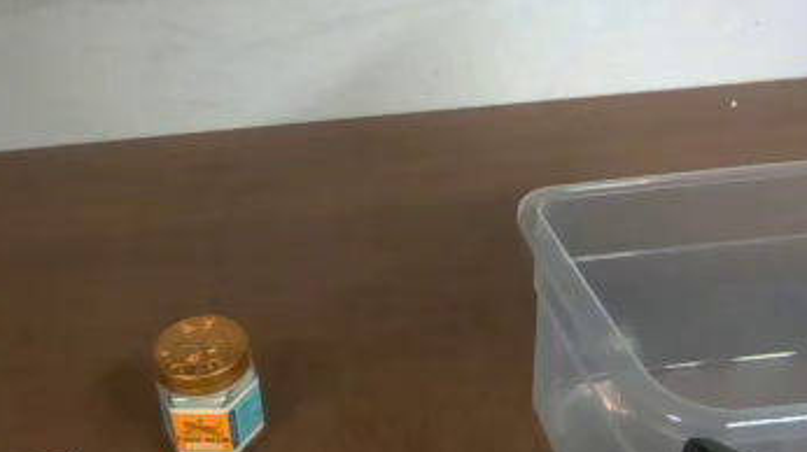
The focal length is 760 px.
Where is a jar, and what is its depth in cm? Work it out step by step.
Position in the image: (201, 350)
Opposite edges: (159, 397), (258, 379)
Size in pixels = √((258 - 159)² + (397 - 379)²) = 101 px
Real size ≈ 3.9 cm
Distance from the camera = focal length · real size / size in pixels = 760 · 3.9 / 101 = 29.3 cm
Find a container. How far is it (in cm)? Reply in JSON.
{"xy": [787, 306], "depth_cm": 32.4}
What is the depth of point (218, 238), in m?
0.473
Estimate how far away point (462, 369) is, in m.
0.356
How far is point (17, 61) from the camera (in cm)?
58.6
